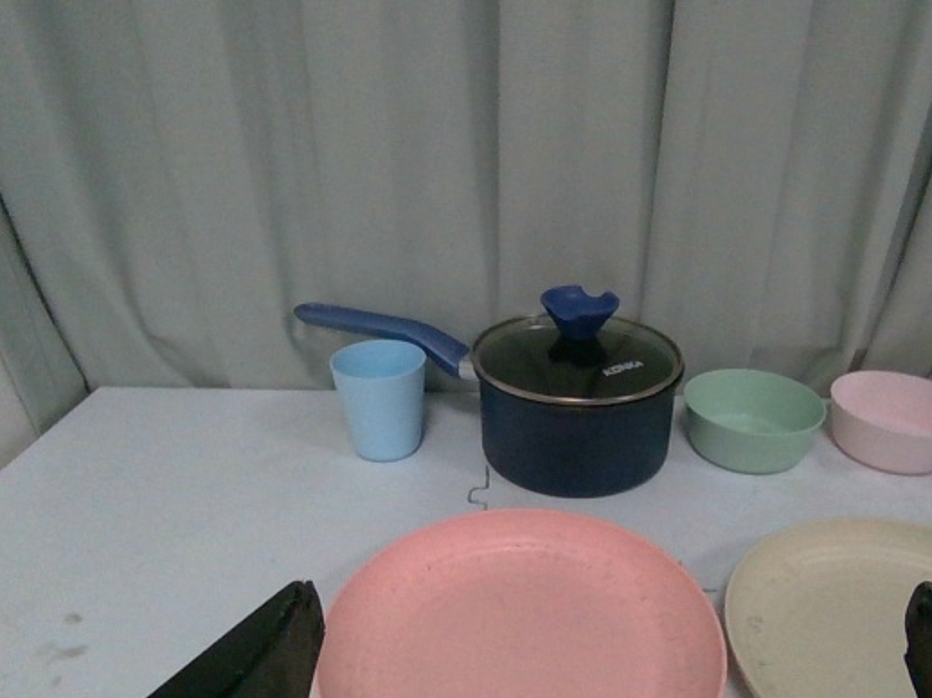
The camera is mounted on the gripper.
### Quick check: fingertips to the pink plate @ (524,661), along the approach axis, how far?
221mm

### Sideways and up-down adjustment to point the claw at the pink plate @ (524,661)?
14mm to the left, 255mm down

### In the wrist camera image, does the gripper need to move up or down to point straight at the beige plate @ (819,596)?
down

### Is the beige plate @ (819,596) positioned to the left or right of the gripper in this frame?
right

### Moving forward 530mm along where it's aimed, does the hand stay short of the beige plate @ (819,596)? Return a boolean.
false

